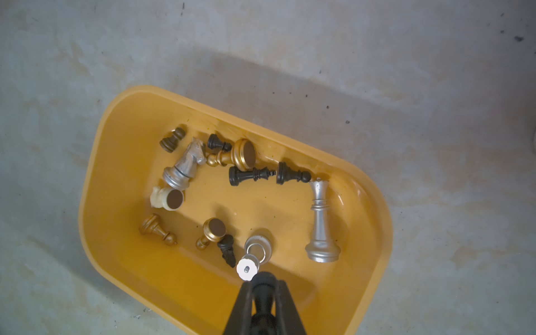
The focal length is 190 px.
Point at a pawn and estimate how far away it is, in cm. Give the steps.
Pixel: (287, 175)
Edges: (277, 172), (311, 178)
Apparent size = √((311 − 277)² + (178 − 172)²) = 35 px
Physical size ≈ 3.3 cm
Distance = focal length × physical size ÷ apparent size = 190 × 3.3 ÷ 35 = 17.9 cm
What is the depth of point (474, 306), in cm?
16.6
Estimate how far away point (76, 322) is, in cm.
27.5
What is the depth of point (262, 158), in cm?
20.0
